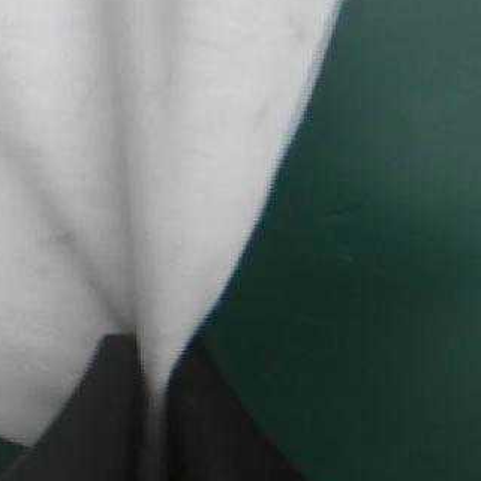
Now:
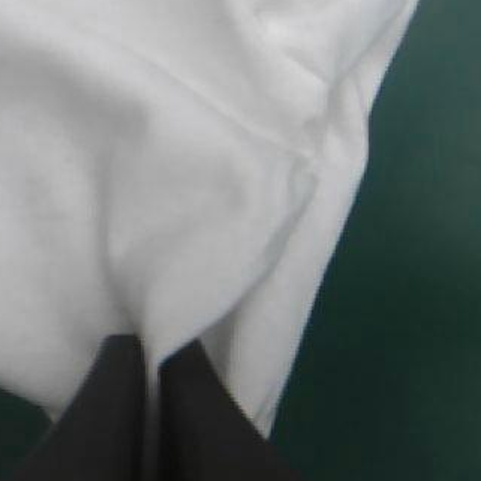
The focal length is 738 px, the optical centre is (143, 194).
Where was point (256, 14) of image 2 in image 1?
out of view
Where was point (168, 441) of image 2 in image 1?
on the gripper
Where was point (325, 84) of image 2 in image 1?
out of view
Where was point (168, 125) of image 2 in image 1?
out of view
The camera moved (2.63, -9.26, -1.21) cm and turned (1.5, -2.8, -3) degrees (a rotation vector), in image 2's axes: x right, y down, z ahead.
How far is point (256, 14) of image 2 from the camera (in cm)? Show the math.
Same point in image 1: out of view, so can't triangulate
Estimated depth ~ 13.3 cm
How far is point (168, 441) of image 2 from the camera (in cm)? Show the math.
Same point in image 1: it moves with the camera, so can't triangulate
Estimated depth ~ 9.6 cm
